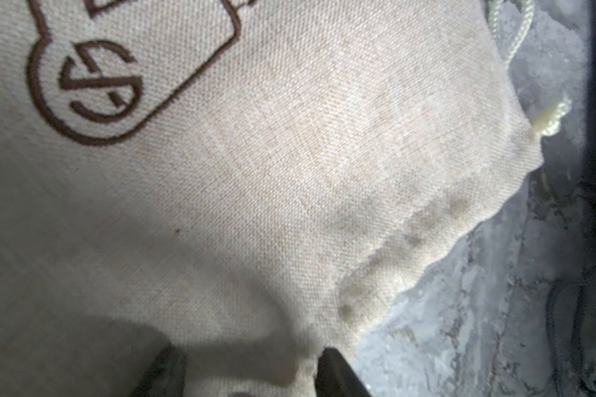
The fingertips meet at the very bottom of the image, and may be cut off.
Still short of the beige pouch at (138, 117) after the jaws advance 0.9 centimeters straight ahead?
yes
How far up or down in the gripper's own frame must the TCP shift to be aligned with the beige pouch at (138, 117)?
up 6.2 centimeters
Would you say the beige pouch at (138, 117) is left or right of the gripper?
left
